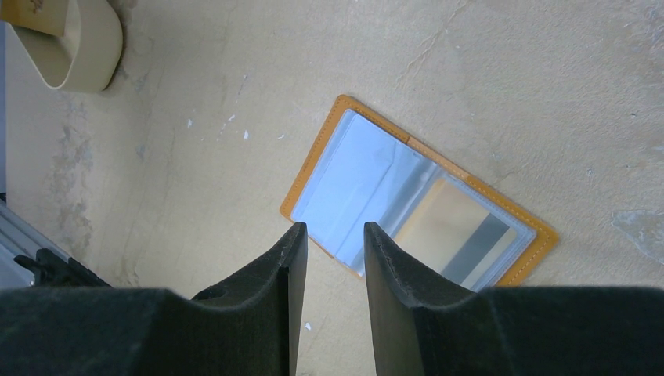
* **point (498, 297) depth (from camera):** 3.4cm
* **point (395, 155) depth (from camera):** 21.8cm
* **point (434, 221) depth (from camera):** 21.4cm
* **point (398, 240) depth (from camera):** 22.9cm
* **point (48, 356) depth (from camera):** 3.1cm
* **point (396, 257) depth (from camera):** 10.1cm
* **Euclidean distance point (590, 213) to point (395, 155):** 11.0cm
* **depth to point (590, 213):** 17.7cm
